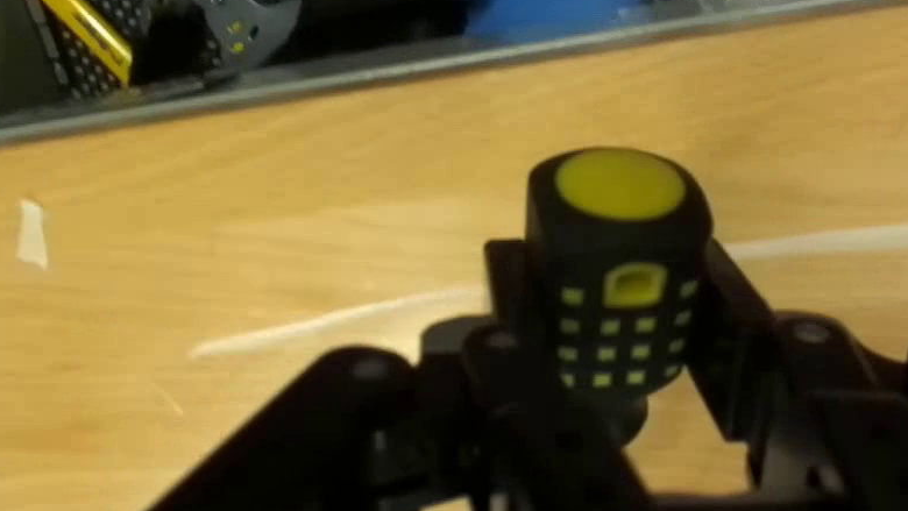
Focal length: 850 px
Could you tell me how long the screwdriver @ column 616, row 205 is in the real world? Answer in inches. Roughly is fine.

Around 2 in, longest side.

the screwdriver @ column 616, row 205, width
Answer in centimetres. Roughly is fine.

Close to 3 cm.

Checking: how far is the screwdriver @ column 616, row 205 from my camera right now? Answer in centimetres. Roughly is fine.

It's about 14 cm away.

